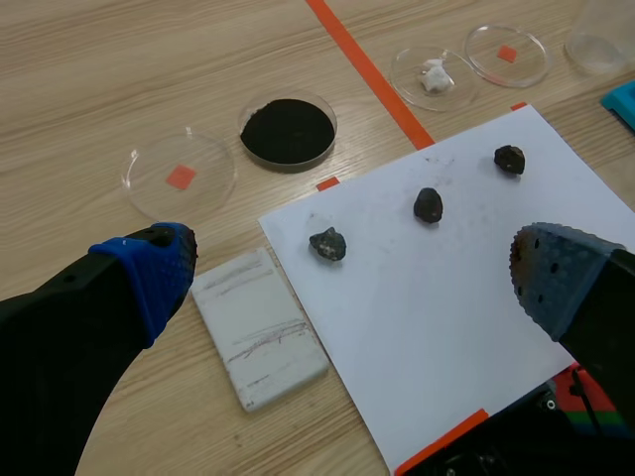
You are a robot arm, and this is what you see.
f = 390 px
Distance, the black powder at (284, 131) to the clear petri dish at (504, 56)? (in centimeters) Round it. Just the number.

26

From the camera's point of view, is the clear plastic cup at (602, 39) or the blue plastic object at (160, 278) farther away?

clear plastic cup

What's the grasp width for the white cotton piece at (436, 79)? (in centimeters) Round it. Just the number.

3

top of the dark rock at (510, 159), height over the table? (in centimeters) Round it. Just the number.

2

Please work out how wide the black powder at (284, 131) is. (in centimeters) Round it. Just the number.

8

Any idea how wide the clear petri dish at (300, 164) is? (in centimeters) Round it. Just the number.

9

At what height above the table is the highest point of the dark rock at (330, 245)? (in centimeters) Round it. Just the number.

2

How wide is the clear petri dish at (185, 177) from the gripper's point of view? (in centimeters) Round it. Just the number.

9

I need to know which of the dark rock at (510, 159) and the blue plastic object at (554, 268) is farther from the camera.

dark rock

